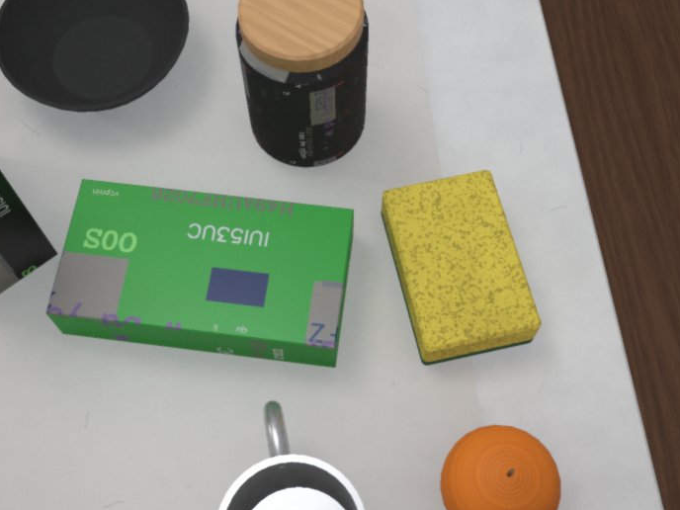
Checking: how far is the sponge at 459,268 from my camera right now? (Unit: centimeters) No need to be exact.
Answer: 55
How far is the mug at 290,498 from the point at 244,262? (Unit: centimeters) No need to be exact.
Answer: 14
In this picture, how far from the camera is the mug at 290,498? (Unit: centimeters) No need to be exact.
Answer: 52
Can you see whether the jar at 303,60 or the point at 378,171 is farther from the camera?
Answer: point at 378,171
Okay, the point at 244,233 versus the point at 99,58: which one's closer to the camera?
Answer: point at 244,233
Checking: how far is the box at 205,272 from my camera right now? (Unit: centimeters) No need to be exact.
Answer: 54
Looking at this photo, what's the depth of the point at 568,286? (Unit: centimeters) No need to be exact.
Answer: 58
Where along the depth axis is the point at 107,237, counting from the camera? (Unit: centimeters) No need to be exact.
Answer: 55
